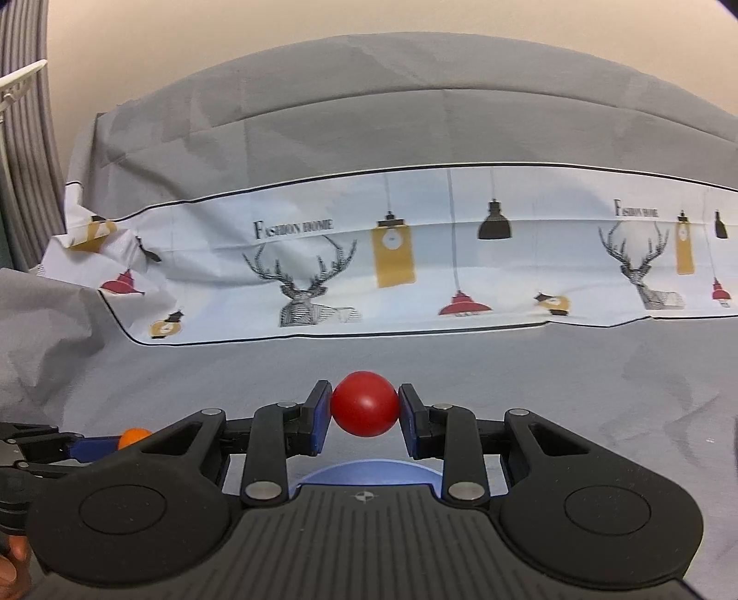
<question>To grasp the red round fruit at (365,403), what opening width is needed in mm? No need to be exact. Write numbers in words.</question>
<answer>twenty-seven millimetres</answer>
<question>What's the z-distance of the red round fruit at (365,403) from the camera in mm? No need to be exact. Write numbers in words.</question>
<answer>one hundred thirty-one millimetres</answer>
